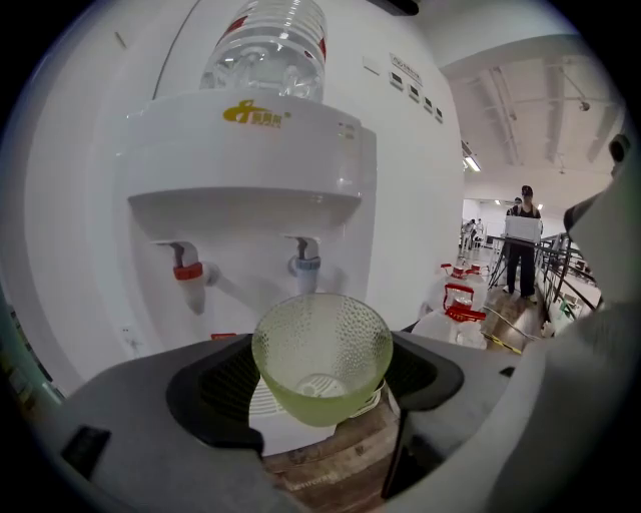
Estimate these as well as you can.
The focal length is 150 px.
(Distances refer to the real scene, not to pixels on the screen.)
Straight-line distance, the spot at [287, 338] to the spot at [418, 315]: 1.058 metres.
The real-world distance between the spot at [455, 187] and the spot at [255, 250] is approximately 1.264 metres.
Along the camera's viewing axis, the spot at [279, 130] is 0.116 metres out.
